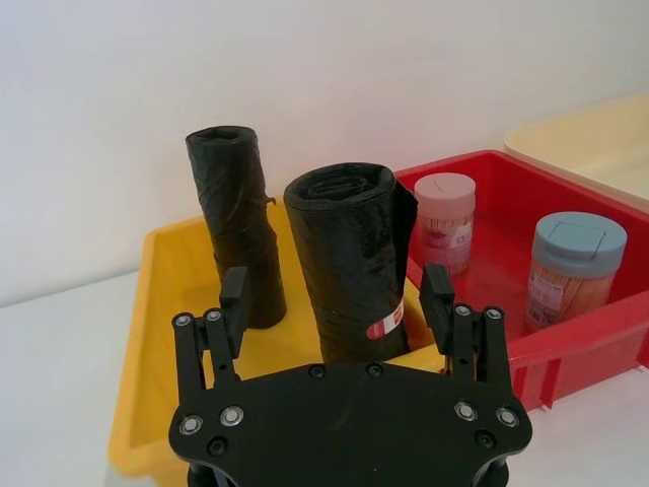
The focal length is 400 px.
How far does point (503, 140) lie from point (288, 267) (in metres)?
0.313

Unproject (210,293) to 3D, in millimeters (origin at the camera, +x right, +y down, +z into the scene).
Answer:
(-107, 46, 377)

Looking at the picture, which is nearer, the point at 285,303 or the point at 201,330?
the point at 201,330

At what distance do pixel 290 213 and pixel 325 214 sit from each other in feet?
0.062

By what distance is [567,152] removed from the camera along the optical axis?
0.513m

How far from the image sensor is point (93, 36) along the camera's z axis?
328 mm

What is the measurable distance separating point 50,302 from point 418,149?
1.450 feet

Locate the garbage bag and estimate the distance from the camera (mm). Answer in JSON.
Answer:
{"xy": [350, 255], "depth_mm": 168}

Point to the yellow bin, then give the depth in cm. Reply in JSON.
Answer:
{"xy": [153, 305], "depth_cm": 28.6}

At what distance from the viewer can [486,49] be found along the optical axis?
0.458 metres

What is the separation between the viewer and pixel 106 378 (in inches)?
12.24

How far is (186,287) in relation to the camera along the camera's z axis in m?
0.374

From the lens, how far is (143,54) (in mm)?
347

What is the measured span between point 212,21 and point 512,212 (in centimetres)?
34.4

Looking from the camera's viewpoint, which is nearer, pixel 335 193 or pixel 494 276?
pixel 335 193

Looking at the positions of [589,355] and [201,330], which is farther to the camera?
[589,355]

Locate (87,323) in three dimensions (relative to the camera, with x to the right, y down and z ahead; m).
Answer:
(-0.219, 0.073, 0.368)

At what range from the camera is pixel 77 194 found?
0.373 meters

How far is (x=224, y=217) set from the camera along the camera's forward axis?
0.282 meters
